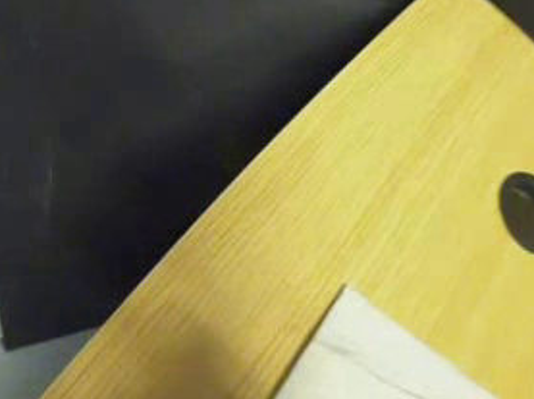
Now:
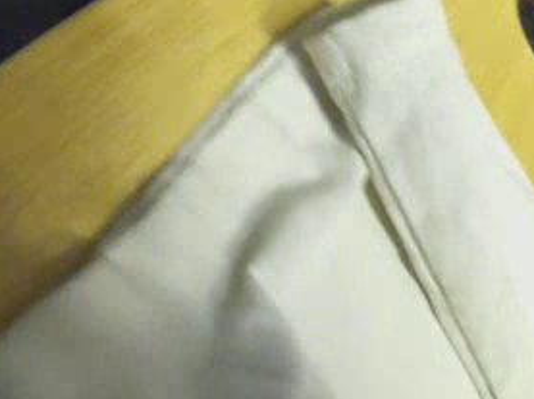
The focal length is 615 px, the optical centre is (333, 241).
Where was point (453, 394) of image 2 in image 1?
out of view
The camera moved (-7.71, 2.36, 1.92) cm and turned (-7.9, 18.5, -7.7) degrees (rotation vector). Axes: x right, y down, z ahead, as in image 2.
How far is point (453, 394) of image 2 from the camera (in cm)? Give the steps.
Same point in image 1: out of view, so can't triangulate
Depth by eye ≈ 20.6 cm
